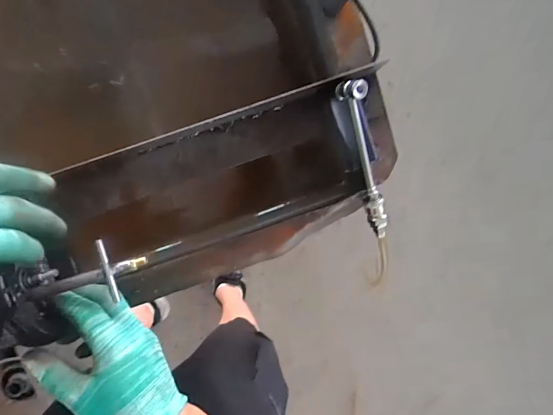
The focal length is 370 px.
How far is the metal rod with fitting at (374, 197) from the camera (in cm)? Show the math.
Opposite edges: (354, 78), (376, 236)
Real size ≈ 16.4 cm
Size in the image = √((376 - 354)² + (236 - 78)²) = 160 px
Distance = focal length · real size / size in the image = 370 · 16.4 / 160 = 37.9 cm
